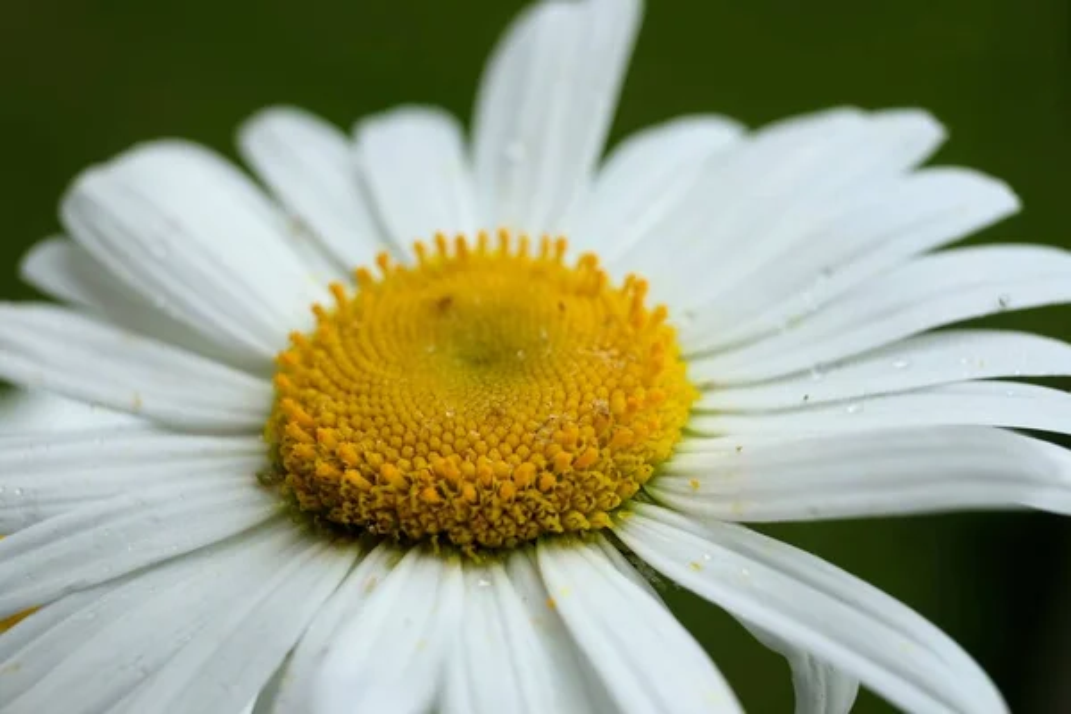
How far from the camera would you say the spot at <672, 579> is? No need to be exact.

6 cm

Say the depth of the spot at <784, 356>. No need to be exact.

7 cm

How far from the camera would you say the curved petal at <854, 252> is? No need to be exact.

7 cm

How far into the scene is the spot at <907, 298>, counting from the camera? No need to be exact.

7 cm

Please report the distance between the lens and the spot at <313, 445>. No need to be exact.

7 cm

